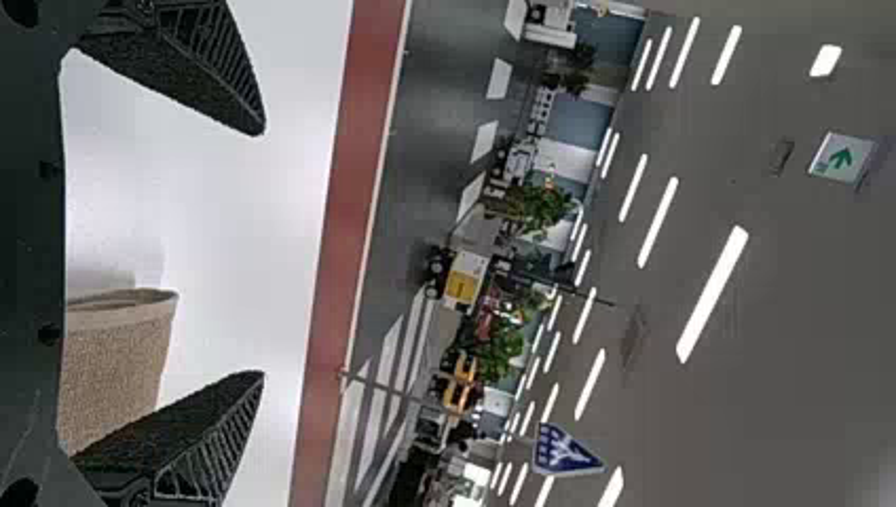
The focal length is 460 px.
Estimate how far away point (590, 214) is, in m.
12.065
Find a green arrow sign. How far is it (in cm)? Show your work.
Position in the image: (842, 157)
Endpoints: (836, 180), (846, 135)
Size in pixels = √((846 − 836)² + (180 − 135)²) = 46 px
Physical size ≈ 23.7 cm
Depth = focal length × physical size ÷ size in pixels = 460 × 23.7 ÷ 46 = 237.0 cm
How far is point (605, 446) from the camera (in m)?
5.372
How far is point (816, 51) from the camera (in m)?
3.353
